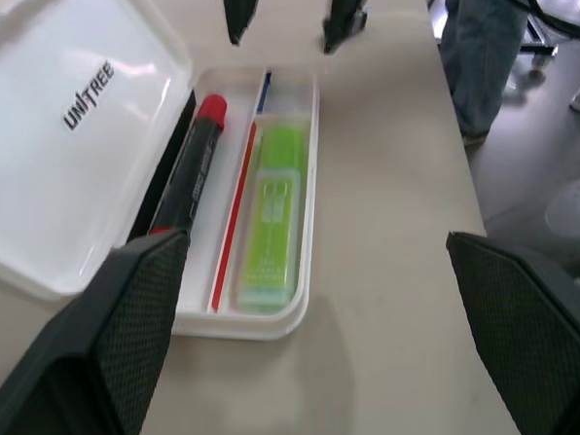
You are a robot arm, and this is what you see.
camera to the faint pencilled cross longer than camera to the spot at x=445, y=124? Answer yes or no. This photo doesn't show any faint pencilled cross.
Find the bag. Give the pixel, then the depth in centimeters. I can't find the bag in this picture.
